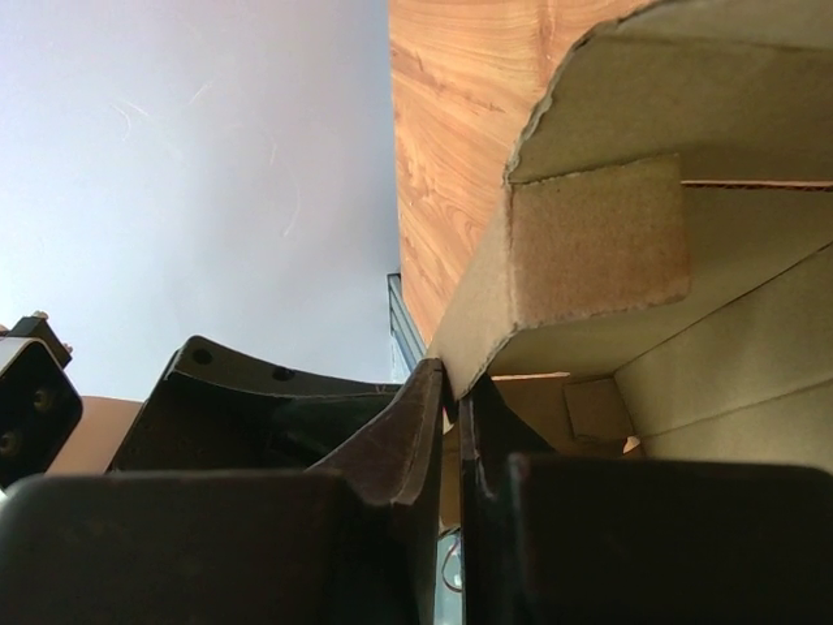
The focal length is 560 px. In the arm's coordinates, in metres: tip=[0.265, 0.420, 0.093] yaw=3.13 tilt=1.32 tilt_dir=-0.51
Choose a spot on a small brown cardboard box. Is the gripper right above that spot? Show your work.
Small brown cardboard box: pixel (810, 142)
Spot straight below the gripper: (717, 333)
Error right in the image ≈ 0.056 m
Error up in the image ≈ 0.065 m
Image right, in the arm's axes = (cos(yaw), sin(yaw)) = (cos(3.13), sin(3.13)) = (-1.000, 0.012)
Image up, in the arm's axes = (-sin(yaw), cos(yaw)) = (-0.012, -1.000)
Move = error right × image right + error up × image up = 0.056 × (-1.000, 0.012) + 0.065 × (-0.012, -1.000) = (-0.057, -0.064) m
New position = tip + move = (0.265, 0.420) + (-0.057, -0.064) = (0.208, 0.356) m
Length of the move = √((-0.057)² + (-0.064)²) = 0.086 m
Lined up (within 0.02 m)? 0.086 ≥ 0.02, so no
